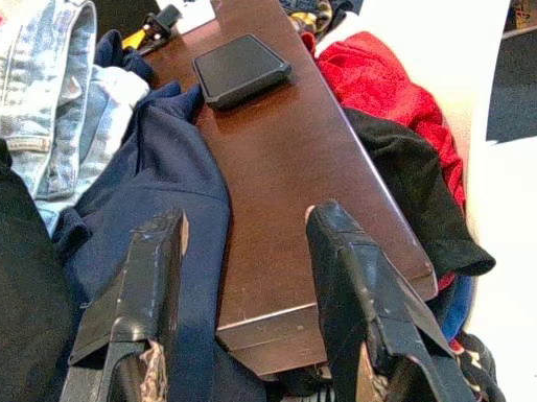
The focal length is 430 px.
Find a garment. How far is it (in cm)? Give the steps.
Position in the image: (34, 92)
Edge pixels: (0, 27), (106, 163)
Size in pixels = √((106 − 0)² + (163 − 27)²) = 172 px
Physical size ≈ 12.6 cm
Distance = focal length × physical size ÷ size in pixels = 430 × 12.6 ÷ 172 = 31.5 cm
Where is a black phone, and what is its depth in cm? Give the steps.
Position in the image: (241, 68)
Edge pixels: (202, 88), (275, 52)
Size in pixels = √((275 − 202)² + (88 − 52)²) = 81 px
Physical size ≈ 7.1 cm
Distance = focal length × physical size ÷ size in pixels = 430 × 7.1 ÷ 81 = 37.7 cm
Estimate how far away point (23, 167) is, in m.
0.28
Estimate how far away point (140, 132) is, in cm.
34.0
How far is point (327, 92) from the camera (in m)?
0.30
